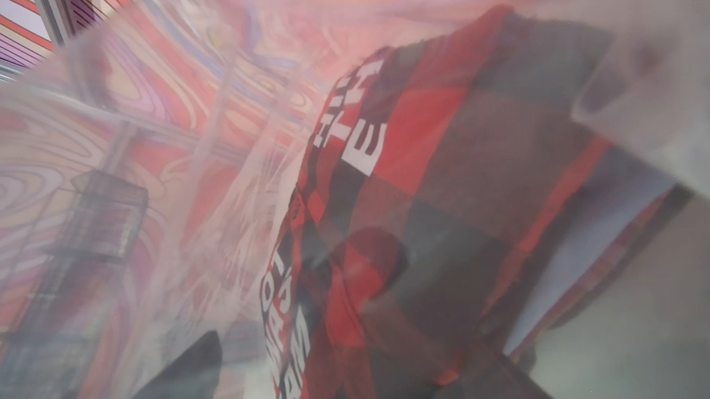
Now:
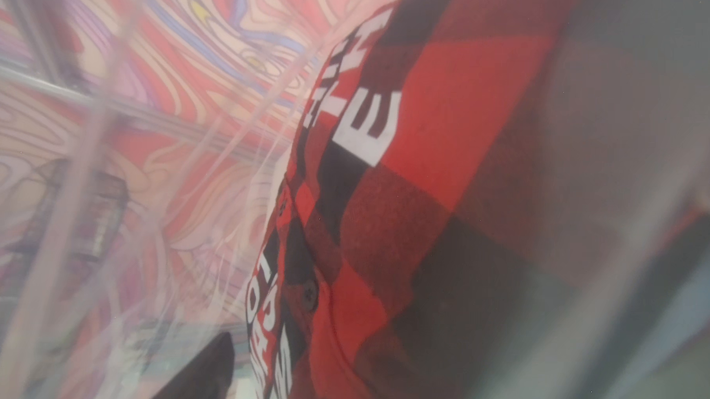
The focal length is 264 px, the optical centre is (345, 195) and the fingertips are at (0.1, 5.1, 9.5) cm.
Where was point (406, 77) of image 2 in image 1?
[390, 114]
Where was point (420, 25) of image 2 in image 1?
[401, 76]
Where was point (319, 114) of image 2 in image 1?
[329, 137]
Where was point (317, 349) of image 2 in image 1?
[332, 315]
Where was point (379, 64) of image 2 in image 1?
[373, 102]
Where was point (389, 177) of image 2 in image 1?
[378, 182]
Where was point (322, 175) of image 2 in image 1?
[332, 185]
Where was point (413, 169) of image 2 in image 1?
[392, 174]
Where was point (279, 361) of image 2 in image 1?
[295, 336]
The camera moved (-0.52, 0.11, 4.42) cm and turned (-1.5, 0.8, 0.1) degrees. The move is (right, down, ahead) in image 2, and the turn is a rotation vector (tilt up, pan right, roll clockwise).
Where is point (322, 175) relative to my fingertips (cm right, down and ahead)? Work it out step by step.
Same point in image 1: (332, 185)
Lens distortion: small
Corrected for the turn = (332, 185) rotated by (1.5, -0.8, -0.1) degrees = (328, 178)
Shift in x = 328 − 322 = 6 px, too small to triangulate
Estimated depth ≈ 13.8 cm
Right of the camera = (x − centre x) × depth ÷ focal length = (322 − 345) × 13.8 ÷ 264 = -1.2 cm
Down from the camera = (y − centre y) × depth ÷ focal length = (175 − 195) × 13.8 ÷ 264 = -1.0 cm
From the fingertips = (right, down, depth) − fingertips = (-1.2, -1.0, 13.8) − (0.1, 5.1, 9.5) = (-1.3, -6.1, 4.3) cm
Between the fingers? no
